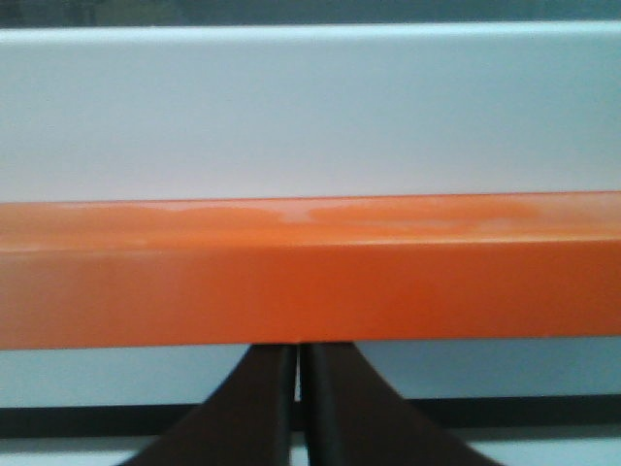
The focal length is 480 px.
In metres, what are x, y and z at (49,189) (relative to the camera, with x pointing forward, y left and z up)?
(0.118, 0.061, 0.005)

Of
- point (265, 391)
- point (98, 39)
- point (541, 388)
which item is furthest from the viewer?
point (541, 388)

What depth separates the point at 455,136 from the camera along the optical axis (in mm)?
114

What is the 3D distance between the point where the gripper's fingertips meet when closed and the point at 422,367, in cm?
5.7

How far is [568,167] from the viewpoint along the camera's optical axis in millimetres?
118

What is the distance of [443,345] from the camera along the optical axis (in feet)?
0.503

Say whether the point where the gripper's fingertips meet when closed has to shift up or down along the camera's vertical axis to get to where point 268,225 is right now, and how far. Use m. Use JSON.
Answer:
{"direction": "up", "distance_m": 0.027}

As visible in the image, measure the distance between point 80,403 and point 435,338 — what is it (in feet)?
0.408

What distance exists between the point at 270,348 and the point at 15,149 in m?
0.077

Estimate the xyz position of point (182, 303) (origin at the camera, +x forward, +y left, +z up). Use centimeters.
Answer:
(9.1, 2.2, -1.7)

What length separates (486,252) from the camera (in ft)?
0.291

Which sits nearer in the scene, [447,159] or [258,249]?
[258,249]

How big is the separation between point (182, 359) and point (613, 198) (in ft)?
0.419

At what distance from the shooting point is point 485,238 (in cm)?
9.0

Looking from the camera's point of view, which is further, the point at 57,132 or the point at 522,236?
the point at 57,132

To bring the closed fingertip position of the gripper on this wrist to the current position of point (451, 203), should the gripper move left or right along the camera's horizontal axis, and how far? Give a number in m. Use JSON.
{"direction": "right", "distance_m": 0.036}

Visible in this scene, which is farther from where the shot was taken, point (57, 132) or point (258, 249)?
point (57, 132)

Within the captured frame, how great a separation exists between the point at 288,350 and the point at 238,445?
31 millimetres

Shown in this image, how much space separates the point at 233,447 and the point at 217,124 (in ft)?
0.233

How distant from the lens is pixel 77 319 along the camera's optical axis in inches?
3.61

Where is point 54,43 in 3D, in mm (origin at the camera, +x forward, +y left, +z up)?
(103, 52, 36)

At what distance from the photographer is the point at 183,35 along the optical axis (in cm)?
10.2

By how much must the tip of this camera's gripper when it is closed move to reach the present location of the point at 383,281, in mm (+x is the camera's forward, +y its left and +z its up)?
(-31, -16, 17)

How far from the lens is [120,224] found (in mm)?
102

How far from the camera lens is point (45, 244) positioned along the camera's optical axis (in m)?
0.091

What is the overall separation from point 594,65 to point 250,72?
76 mm

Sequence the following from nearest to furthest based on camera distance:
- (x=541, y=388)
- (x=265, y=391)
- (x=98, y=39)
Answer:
(x=265, y=391), (x=98, y=39), (x=541, y=388)
